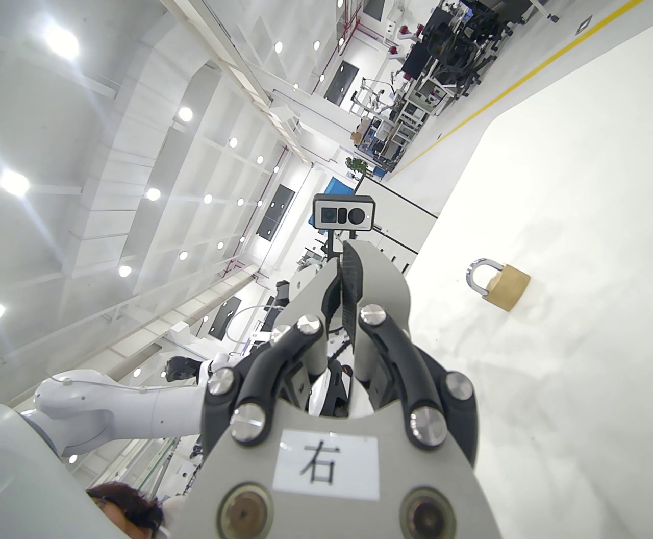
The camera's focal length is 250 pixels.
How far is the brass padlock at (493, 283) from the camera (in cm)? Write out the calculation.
Actual span: about 4.1 cm
Edges: (485, 299), (503, 265)
Span in pixels = sqrt((503 - 485)^2 + (299 - 265)^2) = 38 px
Distance = focal length * actual span / span in pixels = 250 * 4.1 / 38 = 27.0 cm
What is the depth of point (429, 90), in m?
4.28
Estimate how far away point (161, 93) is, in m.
2.83
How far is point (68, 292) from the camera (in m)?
2.97
